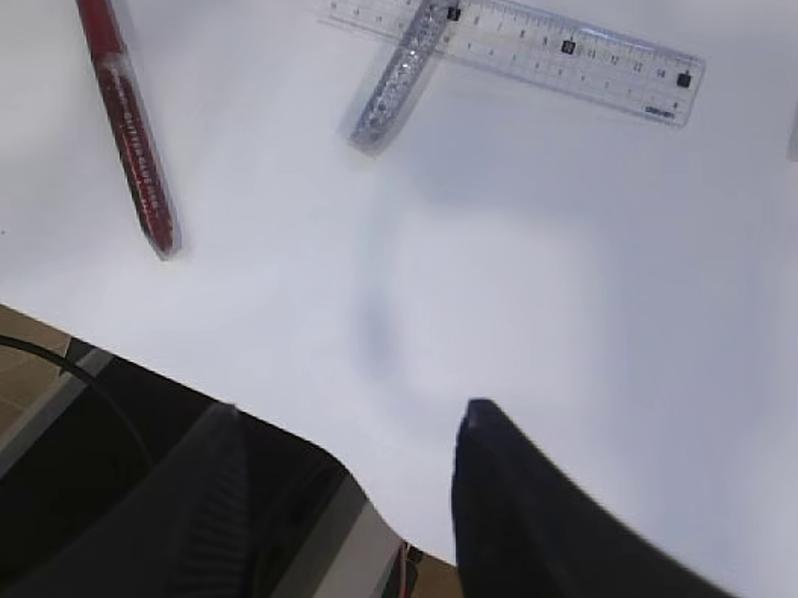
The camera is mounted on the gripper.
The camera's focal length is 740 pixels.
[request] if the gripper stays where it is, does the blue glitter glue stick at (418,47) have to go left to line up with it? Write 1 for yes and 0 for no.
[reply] 1
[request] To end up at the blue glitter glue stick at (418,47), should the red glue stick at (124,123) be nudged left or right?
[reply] right
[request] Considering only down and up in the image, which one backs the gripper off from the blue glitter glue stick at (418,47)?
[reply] down
